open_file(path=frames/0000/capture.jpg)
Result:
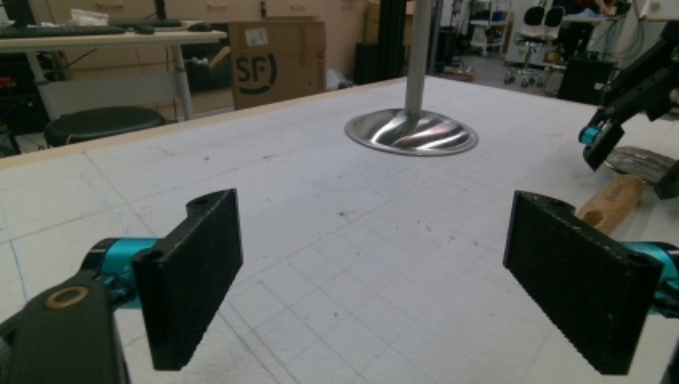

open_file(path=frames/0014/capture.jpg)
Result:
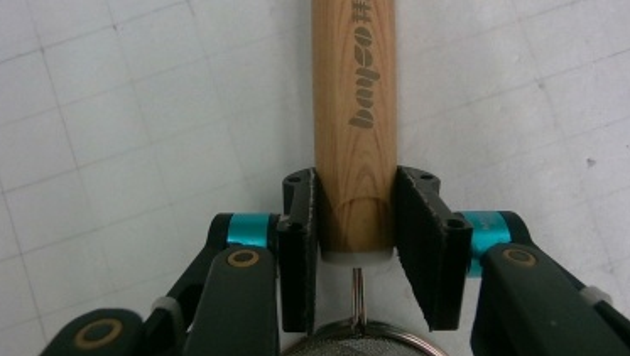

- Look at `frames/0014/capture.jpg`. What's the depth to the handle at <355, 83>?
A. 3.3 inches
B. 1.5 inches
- A.
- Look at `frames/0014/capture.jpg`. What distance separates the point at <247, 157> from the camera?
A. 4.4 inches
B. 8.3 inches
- A.
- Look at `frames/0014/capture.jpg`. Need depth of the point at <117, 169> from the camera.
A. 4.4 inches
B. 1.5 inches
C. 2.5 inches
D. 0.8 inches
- A.
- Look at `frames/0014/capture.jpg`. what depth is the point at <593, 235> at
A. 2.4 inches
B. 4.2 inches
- B.
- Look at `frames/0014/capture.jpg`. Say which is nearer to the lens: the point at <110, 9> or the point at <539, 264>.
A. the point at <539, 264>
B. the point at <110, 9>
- A.
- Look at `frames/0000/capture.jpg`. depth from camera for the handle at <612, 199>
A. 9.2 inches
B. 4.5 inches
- A.
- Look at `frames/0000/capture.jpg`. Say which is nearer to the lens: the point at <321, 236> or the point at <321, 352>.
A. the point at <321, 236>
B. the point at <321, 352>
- B.
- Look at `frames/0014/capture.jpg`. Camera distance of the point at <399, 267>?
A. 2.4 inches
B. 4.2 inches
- B.
